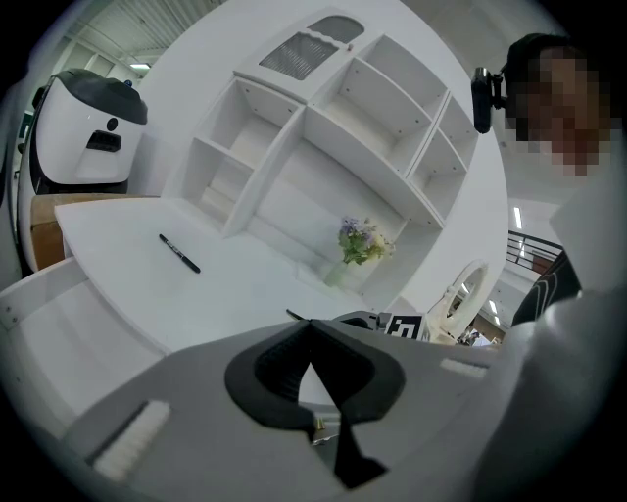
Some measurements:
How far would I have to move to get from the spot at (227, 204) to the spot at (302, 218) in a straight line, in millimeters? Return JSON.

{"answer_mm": 360}

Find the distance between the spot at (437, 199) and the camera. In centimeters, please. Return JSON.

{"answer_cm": 57.3}

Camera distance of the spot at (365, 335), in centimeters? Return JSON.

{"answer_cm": 7.7}

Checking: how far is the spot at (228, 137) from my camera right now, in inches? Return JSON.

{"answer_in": 19.9}

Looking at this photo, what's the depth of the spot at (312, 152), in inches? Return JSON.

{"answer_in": 24.0}

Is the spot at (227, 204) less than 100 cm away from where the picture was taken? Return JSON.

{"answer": true}

